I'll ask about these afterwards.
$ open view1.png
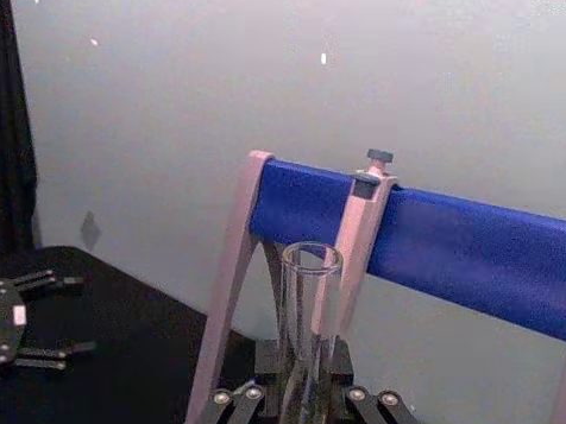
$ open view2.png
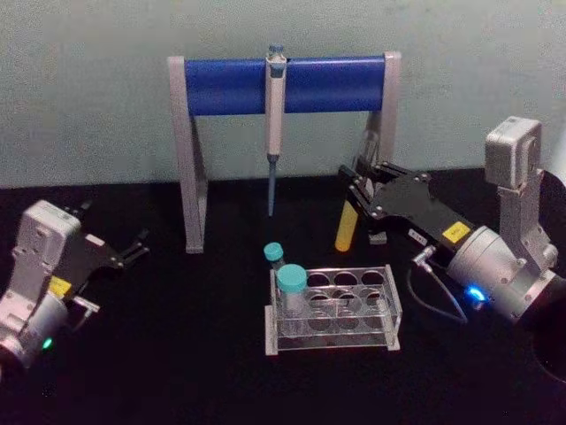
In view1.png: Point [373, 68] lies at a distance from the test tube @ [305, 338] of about 0.369m.
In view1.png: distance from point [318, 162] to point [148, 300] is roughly 0.363m
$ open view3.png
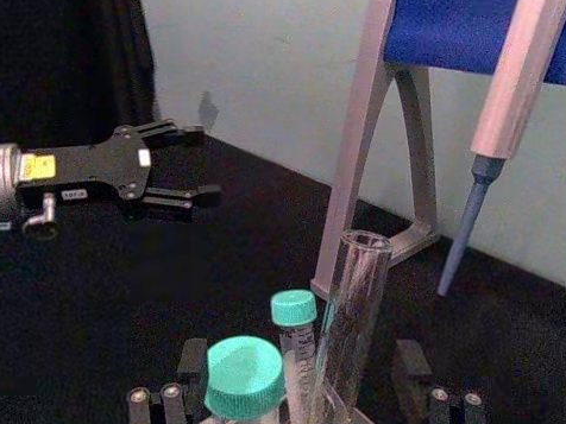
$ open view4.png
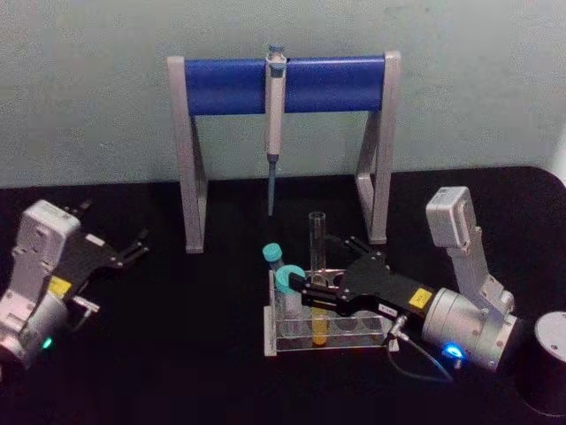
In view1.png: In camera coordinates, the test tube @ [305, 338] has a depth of 0.134m.
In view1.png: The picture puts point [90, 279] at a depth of 0.758m.
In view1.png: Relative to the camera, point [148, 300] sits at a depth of 0.706m.
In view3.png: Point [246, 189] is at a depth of 0.637m.
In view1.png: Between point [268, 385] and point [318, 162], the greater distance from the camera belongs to point [318, 162].
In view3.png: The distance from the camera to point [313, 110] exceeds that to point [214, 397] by 0.447m.
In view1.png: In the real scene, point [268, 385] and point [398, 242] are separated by 0.215m, point to point.
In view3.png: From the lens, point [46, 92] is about 0.878m away.
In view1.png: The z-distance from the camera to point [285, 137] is 0.533m.
